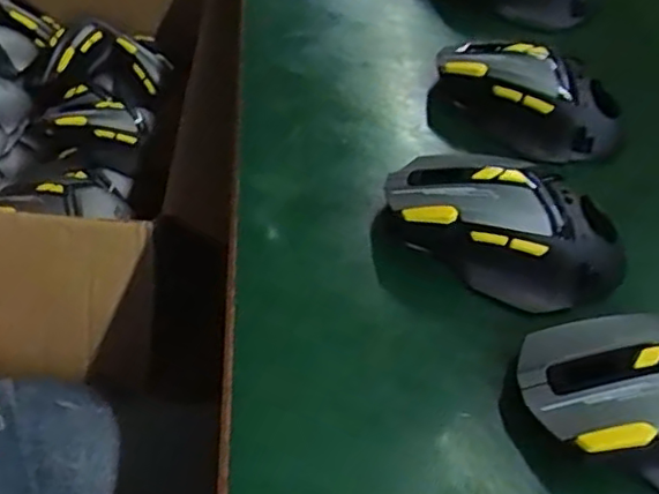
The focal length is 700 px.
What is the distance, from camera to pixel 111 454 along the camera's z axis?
0.38 m

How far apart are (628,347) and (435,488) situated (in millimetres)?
93

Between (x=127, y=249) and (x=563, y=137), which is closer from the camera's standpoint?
(x=563, y=137)

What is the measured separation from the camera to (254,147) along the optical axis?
1.222ft

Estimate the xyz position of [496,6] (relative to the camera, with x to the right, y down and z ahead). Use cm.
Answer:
(11.2, -16.1, 47.1)

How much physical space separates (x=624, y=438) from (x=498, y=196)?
0.12 metres

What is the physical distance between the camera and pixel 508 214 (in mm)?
312

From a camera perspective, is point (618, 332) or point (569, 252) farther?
point (569, 252)

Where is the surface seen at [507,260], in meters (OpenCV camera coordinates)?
(0.081, 0.006, 0.319)

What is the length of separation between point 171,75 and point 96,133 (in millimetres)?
106

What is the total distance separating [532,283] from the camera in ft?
1.05

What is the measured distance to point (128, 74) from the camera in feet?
2.19

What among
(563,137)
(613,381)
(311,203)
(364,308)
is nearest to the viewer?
(613,381)

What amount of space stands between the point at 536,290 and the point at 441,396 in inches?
2.83

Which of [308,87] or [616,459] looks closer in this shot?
[616,459]

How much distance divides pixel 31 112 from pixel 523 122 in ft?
1.58

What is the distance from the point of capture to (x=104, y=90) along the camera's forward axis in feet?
2.22

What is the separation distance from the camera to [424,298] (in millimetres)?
319

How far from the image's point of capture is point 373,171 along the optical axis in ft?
1.22

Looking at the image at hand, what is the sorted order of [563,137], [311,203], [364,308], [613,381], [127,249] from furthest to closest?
[127,249] > [563,137] > [311,203] > [364,308] > [613,381]

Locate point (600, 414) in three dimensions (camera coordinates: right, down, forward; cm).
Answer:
(10.1, 6.3, 26.2)

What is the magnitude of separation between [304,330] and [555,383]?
0.10 meters

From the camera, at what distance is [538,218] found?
311mm
